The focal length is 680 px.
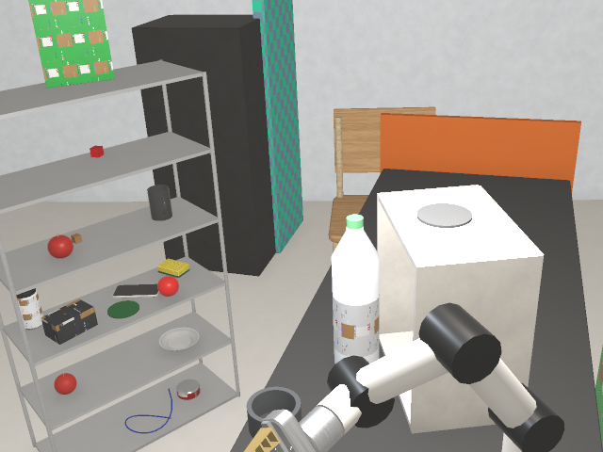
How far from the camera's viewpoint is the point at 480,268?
1.03 m

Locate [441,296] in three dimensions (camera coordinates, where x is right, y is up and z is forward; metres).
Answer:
(0.214, -0.108, 1.047)

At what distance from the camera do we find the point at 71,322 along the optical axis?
2032mm

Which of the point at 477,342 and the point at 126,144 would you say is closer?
the point at 477,342

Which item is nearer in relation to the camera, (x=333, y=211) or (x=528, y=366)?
(x=528, y=366)

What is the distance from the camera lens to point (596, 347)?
2.69 meters

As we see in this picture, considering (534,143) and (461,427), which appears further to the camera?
(534,143)

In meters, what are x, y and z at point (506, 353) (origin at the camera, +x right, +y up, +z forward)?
(0.332, -0.207, 1.107)

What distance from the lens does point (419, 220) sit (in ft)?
3.83

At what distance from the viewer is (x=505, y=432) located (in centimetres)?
96.5

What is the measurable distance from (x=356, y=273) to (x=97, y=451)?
1.48 meters

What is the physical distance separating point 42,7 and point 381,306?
4.016ft

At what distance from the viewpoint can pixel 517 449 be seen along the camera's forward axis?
966 millimetres

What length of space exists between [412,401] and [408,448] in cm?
7.7

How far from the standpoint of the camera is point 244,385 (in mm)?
2575

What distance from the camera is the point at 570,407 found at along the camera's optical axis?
1.20m

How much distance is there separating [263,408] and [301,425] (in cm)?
30.9

